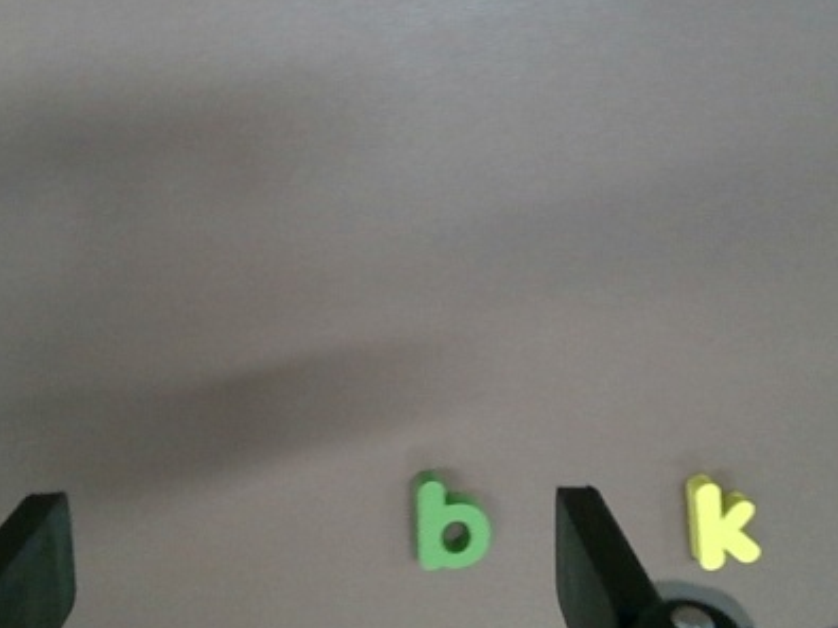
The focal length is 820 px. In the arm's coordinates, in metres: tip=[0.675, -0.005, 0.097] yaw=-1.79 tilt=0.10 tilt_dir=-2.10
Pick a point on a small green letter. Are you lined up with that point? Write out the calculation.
Small green letter: at (452, 522)
Spot straight below the gripper: (301, 340)
Offset right in the picture ≈ 0.051 m
Offset up in the picture ≈ -0.069 m
Picture right, in the arm's axes = (cos(yaw), sin(yaw)) = (cos(-1.79), sin(-1.79)) = (-0.217, -0.976)
Picture up, in the arm's axes = (-sin(yaw), cos(yaw)) = (0.976, -0.217)
Move = offset right × picture right + offset up × picture up = 0.051 × (-0.217, -0.976) + (-0.069) × (0.976, -0.217) = (-0.078, -0.035) m
Target = tip + move = (0.675, -0.005) + (-0.078, -0.035) = (0.597, -0.040) m
Length of the move = √((-0.078)² + (-0.035)²) = 0.085 m
Lined up (within 0.02 m)? 0.085 ≥ 0.02, so no
